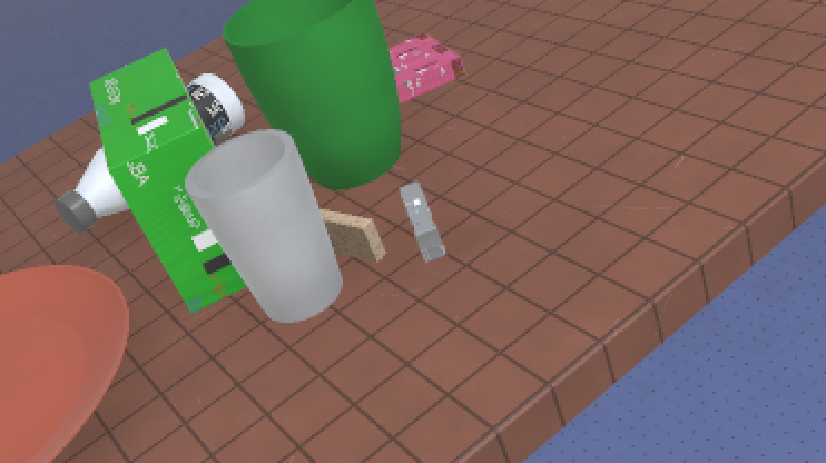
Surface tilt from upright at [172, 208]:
0°
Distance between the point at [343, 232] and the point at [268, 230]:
73 millimeters
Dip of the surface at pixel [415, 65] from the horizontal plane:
7°
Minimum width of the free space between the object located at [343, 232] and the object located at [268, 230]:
9 millimeters
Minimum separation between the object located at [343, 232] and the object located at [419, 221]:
20 millimeters
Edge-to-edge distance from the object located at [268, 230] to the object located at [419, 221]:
47 millimeters
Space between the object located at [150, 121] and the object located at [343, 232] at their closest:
30 millimeters
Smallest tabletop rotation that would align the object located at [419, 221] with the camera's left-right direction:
79°
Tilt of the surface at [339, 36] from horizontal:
89°
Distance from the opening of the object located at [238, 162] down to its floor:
86 millimeters
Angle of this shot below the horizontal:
34°
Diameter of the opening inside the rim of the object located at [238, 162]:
54 millimeters
